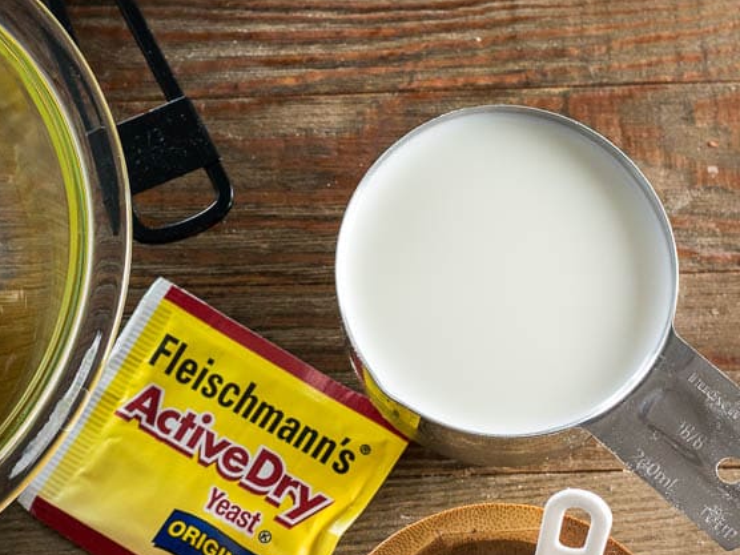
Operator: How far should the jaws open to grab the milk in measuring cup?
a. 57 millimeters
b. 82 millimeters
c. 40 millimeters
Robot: b
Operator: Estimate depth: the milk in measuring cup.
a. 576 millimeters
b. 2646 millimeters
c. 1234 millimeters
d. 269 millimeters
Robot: a
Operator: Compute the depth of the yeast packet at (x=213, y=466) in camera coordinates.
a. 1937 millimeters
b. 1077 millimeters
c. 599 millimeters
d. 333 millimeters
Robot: c
